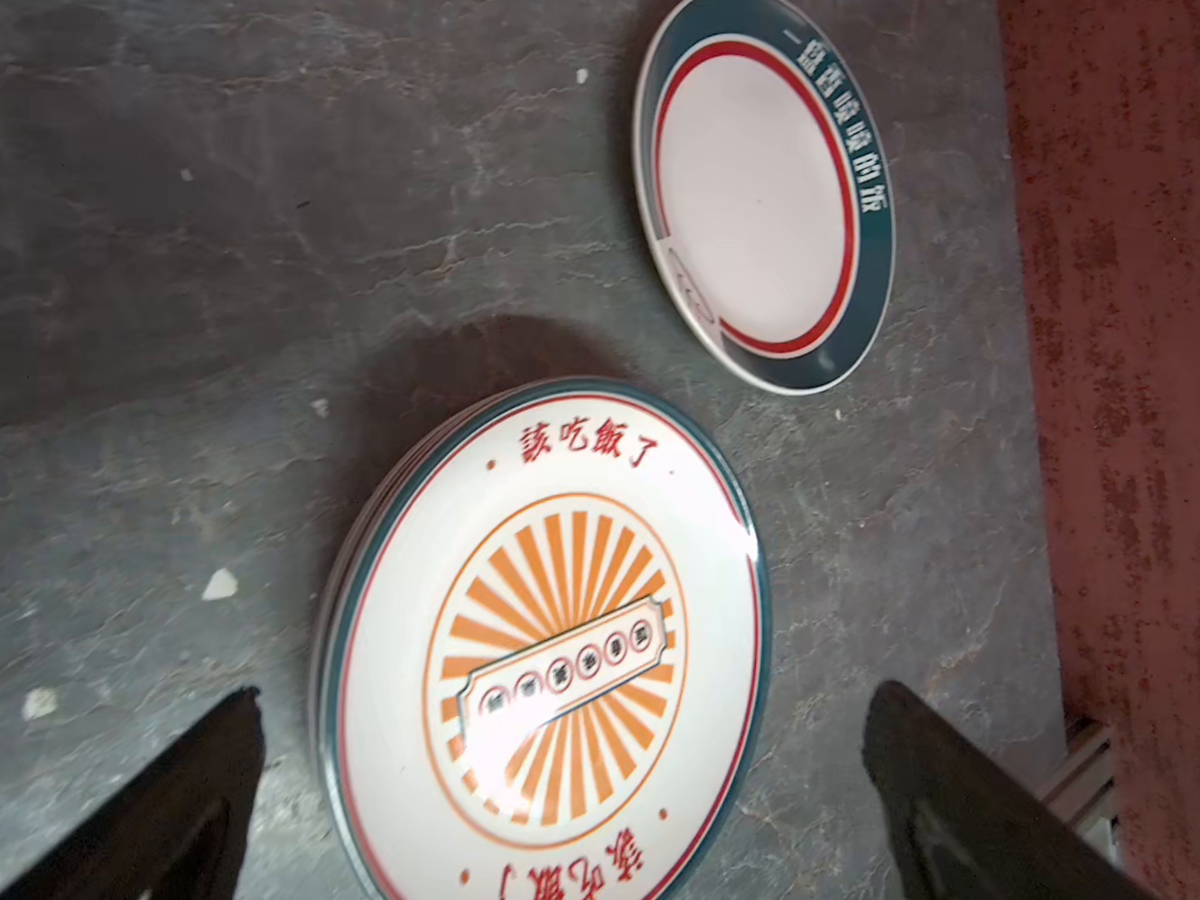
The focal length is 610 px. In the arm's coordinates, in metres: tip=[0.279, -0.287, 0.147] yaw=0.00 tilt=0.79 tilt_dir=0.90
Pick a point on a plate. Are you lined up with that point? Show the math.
Plate: pixel (767, 201)
Spot straight below the gripper: (379, 601)
Gap right in the picture ~ 0.218 m
Gap up in the picture ~ 0.168 m
Picture right, in the arm's axes = (cos(yaw), sin(yaw)) = (cos(0.00), sin(0.00)) = (1.000, 0.000)
Picture up, in the arm's axes = (-sin(yaw), cos(yaw)) = (0.000, 1.000)
Move = gap right * picture right + gap up * picture up = 0.218 * (1.000, 0.000) + 0.168 * (0.000, 1.000) = (0.218, 0.168) m
New position = tip + move = (0.279, -0.287) + (0.218, 0.168) = (0.497, -0.119) m
Distance to move = sqrt(0.218**2 + 0.168**2) = 0.275 m
Lined up (within 0.02 m)? 0.275 >= 0.02, so no
